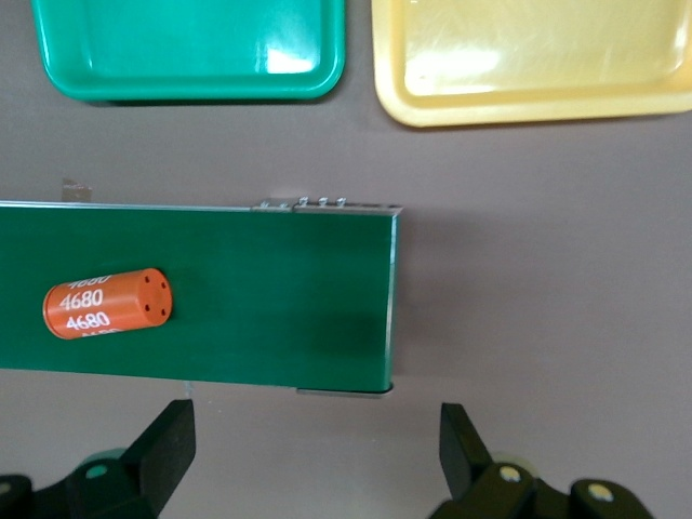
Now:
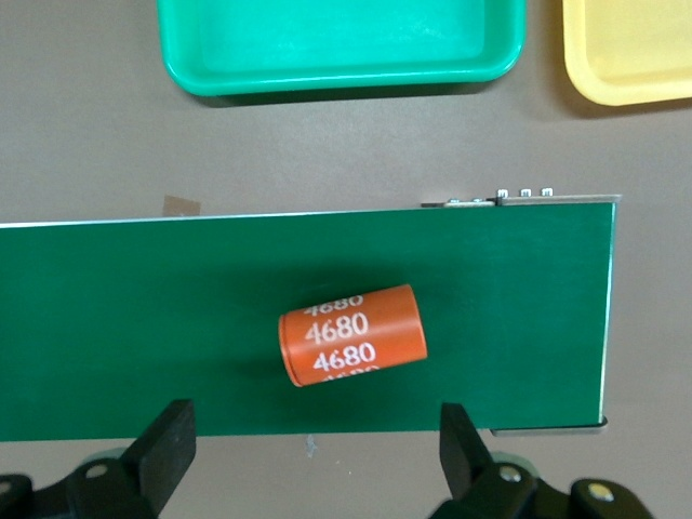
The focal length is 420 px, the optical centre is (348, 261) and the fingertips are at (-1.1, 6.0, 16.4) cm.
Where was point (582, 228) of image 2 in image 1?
[364, 235]
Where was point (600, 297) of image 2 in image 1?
[381, 292]
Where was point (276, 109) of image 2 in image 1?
[149, 111]
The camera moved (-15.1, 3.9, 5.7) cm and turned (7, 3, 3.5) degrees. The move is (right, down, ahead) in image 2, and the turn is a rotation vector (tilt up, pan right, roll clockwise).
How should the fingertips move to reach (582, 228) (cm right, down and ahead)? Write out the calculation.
Same point in image 1: (364, 235)
Lens distortion: small
With the camera's turn undone = (364, 235) rotated by (-7, -3, -3.5) degrees = (342, 286)
Shift in x = 342 - 582 = -240 px
Pixels from centre = 342 - 348 = -6 px
Depth = (focal length * move right - pixels from centre * move ahead) / shift = (420 * (-15.1) - (-6) * 5.7) / (-240) = (-6342 - (-34.2)) / (-240) = -6307.8 / (-240) = 26.3 cm
Right of the camera: about 14.8 cm
Down from the camera: about -2.1 cm
From the fingertips = (right, down, depth) - fingertips = (14.8, -2.1, 26.3) - (-1.1, 6.0, 16.4) = (15.9, -8.1, 9.9) cm
Would closing now pinch that exact spot? no
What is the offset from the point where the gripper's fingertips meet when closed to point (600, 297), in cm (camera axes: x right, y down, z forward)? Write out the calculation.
Same point in image 1: (381, 292)
Lens distortion: small
With the camera's turn undone = (381, 292) rotated by (-7, -3, -3.5) degrees = (363, 343)
Shift in x = 363 - 600 = -237 px
Pixels from centre = 363 - 348 = 15 px
Depth = (focal length * move right - pixels from centre * move ahead) / shift = (420 * (-15.1) - 15 * 5.7) / (-237) = (-6342 - 85.5) / (-237) = -6427.5 / (-237) = 27.1 cm
Right of the camera: about 16.4 cm
Down from the camera: about 2.4 cm
From the fingertips = (right, down, depth) - fingertips = (16.4, 2.4, 27.1) - (-1.1, 6.0, 16.4) = (17.5, -3.6, 10.7) cm
Would closing now pinch that exact spot? no
